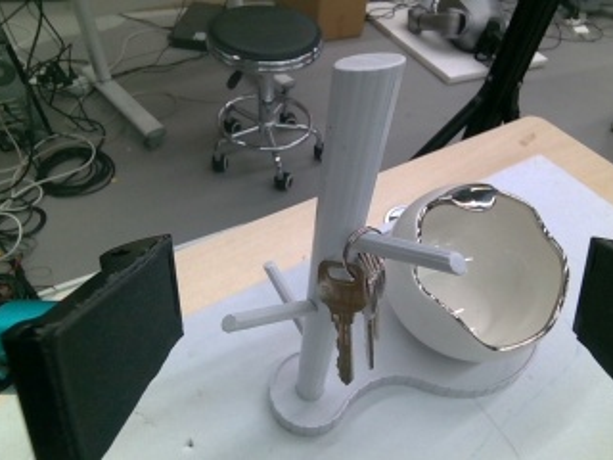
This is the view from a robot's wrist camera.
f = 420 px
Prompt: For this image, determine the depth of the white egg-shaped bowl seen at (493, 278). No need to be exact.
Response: 33 cm

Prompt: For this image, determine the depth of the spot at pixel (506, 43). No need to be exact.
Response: 117 cm

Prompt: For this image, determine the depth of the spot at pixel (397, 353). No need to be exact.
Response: 32 cm

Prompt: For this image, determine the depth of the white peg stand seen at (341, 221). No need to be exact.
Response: 15 cm

